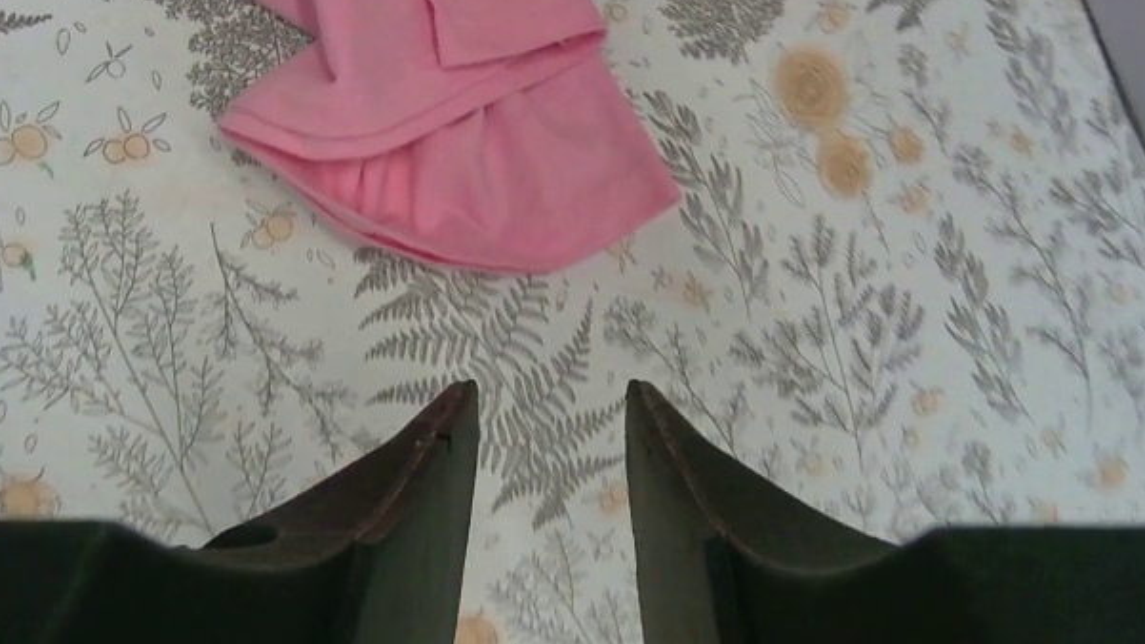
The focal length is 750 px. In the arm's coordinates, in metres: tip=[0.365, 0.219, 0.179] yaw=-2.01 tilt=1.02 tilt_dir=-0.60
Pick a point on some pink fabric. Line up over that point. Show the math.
Pink fabric: at (456, 122)
Where the gripper would land: (456, 396)
Error right in the picture: about -0.003 m
Error up in the picture: about 0.110 m
Picture right, in the arm's axes = (cos(yaw), sin(yaw)) = (cos(-2.01), sin(-2.01)) = (-0.425, -0.905)
Picture up, in the arm's axes = (-sin(yaw), cos(yaw)) = (0.905, -0.425)
Move = error right * picture right + error up * picture up = -0.003 * (-0.425, -0.905) + 0.110 * (0.905, -0.425) = (0.101, -0.044) m
Goal = tip + move = (0.365, 0.219) + (0.101, -0.044) = (0.466, 0.175) m
Distance to move = sqrt(0.101^2 + (-0.044)^2) = 0.110 m
Already lined up (within 0.02 m)? 0.110 >= 0.02, so no
